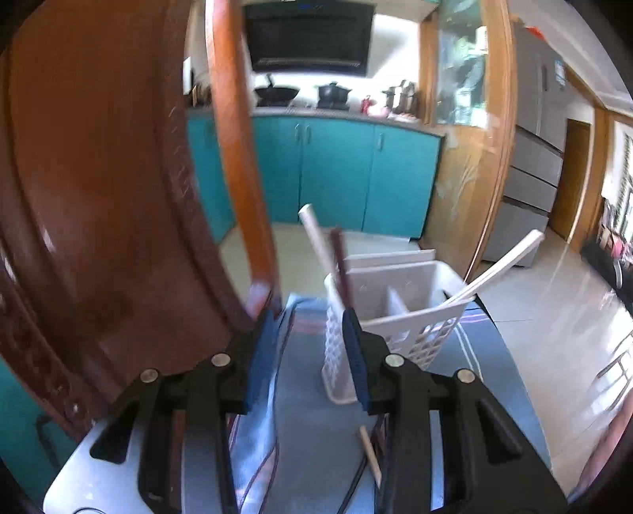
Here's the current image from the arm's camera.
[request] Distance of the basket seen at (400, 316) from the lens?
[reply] 18.8 centimeters
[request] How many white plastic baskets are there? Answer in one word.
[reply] One
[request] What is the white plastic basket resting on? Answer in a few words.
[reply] A cloth-covered table
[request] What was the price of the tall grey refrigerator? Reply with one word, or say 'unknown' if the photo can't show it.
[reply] Unknown
